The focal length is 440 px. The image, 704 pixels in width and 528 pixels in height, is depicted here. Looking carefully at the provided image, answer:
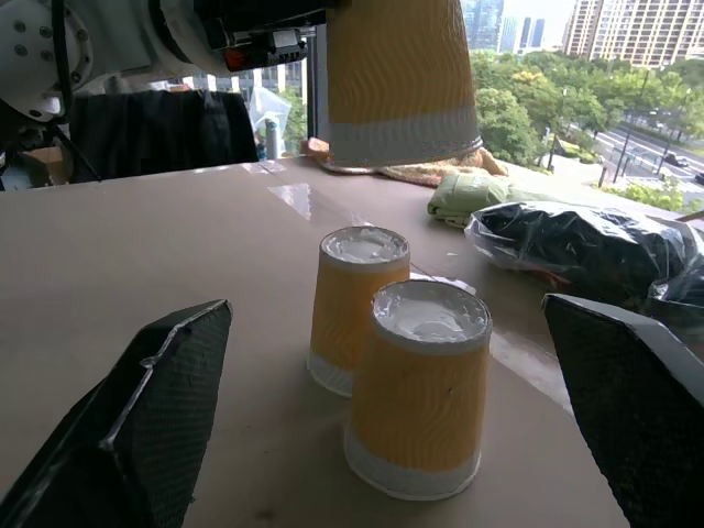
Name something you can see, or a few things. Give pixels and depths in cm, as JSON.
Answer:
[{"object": "held cup", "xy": [396, 76], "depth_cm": 17.1}]

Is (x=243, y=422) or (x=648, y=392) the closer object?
(x=648, y=392)

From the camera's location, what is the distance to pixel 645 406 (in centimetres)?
6.7

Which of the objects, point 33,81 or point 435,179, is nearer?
point 33,81

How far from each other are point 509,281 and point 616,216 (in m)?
0.094

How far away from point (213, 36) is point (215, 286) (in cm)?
23.3

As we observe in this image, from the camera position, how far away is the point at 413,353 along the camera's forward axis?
0.184 meters

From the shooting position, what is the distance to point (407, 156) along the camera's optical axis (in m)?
0.184

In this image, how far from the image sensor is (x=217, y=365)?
0.091 metres

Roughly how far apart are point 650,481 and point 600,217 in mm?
310

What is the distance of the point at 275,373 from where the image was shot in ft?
0.897

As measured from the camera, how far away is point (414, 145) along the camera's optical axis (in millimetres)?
182

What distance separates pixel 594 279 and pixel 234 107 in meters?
0.883

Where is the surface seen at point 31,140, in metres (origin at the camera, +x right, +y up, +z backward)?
(-0.191, 0.074, -0.259)

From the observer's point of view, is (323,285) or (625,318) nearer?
(625,318)

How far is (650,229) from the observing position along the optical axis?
31.1 centimetres

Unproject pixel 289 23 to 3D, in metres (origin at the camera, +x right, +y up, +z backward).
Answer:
(-0.023, 0.094, -0.170)

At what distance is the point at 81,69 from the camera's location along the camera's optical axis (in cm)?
23.6
